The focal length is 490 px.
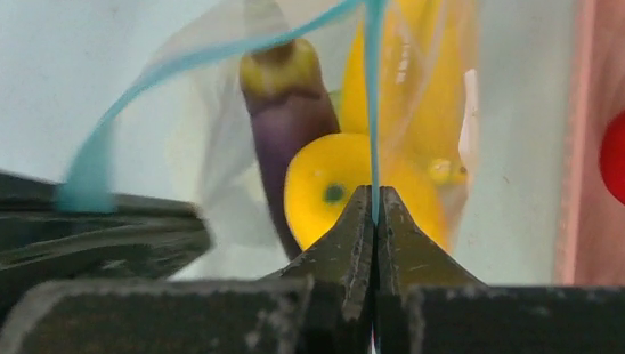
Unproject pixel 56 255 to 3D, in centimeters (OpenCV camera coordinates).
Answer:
(-5.9, 1.8, 12.4)

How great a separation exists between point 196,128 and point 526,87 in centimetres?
27.8

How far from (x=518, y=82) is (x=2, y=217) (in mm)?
344

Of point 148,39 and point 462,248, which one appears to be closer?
point 462,248

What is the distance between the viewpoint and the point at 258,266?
0.42 m

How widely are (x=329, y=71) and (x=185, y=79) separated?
0.13m

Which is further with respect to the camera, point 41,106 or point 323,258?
point 41,106

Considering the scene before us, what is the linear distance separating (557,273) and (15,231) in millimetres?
349

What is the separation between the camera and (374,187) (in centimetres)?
14.2

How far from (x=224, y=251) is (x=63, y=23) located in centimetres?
26.6

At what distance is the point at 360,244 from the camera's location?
99mm

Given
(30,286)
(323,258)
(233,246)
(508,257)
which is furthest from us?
(233,246)

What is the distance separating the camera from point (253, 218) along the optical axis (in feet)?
1.38

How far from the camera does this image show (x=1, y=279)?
0.391 ft

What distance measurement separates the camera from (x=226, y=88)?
0.43m

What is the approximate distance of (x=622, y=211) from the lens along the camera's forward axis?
0.34 meters

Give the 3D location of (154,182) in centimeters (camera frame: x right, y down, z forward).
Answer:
(-13.6, 0.4, 45.2)

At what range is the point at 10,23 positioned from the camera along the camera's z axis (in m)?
0.50

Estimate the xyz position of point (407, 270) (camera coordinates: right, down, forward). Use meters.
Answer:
(0.017, 0.016, 0.084)

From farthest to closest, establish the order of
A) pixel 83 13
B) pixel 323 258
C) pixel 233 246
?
pixel 83 13
pixel 233 246
pixel 323 258

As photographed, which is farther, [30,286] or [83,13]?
[83,13]

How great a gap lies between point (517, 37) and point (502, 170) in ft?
0.35

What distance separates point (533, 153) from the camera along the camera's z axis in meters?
0.36
